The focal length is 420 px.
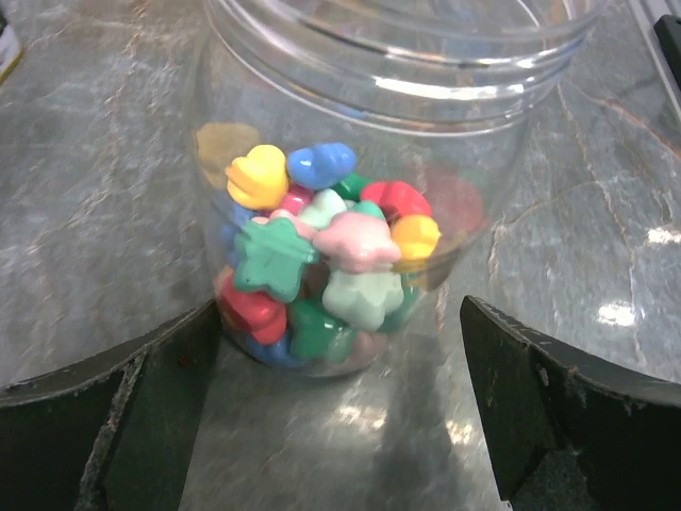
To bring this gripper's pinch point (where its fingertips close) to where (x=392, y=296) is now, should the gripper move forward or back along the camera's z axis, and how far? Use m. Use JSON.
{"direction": "back", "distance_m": 0.035}

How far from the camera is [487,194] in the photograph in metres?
0.21

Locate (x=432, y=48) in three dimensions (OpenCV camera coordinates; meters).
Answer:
(0.054, -0.132, 0.262)

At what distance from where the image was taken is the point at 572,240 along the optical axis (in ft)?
0.69

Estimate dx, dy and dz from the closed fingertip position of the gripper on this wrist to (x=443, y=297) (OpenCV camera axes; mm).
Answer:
(43, -1, 28)

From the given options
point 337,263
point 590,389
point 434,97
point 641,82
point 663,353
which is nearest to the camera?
point 590,389

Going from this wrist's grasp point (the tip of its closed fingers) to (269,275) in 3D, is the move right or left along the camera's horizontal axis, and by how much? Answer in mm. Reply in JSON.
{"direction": "left", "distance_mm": 19}

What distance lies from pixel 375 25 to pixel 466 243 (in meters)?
0.16

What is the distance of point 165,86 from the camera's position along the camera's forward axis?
210 mm

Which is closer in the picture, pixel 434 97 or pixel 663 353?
pixel 663 353

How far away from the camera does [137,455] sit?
88 mm

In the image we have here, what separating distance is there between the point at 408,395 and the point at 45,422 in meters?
0.12

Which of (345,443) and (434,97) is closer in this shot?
(345,443)

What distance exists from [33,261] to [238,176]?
92 millimetres

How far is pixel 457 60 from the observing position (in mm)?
261

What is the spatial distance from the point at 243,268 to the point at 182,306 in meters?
0.06

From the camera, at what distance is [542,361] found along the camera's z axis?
91 millimetres

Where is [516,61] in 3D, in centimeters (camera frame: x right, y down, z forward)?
(11.5, -13.2, 27.9)

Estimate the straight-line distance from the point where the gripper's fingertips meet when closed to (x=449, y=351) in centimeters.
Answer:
4.9

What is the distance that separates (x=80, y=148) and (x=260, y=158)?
107 mm

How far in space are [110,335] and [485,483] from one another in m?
0.14

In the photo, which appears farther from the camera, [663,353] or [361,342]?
[663,353]

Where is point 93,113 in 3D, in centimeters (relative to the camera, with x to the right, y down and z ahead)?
(-11.9, -6.7, 19.3)

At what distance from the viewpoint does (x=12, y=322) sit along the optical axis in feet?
0.46

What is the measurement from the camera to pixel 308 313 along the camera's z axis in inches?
4.61

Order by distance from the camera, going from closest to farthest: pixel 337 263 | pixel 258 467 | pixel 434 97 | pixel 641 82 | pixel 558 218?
pixel 337 263, pixel 258 467, pixel 558 218, pixel 434 97, pixel 641 82

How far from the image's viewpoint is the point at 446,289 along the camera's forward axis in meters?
0.18
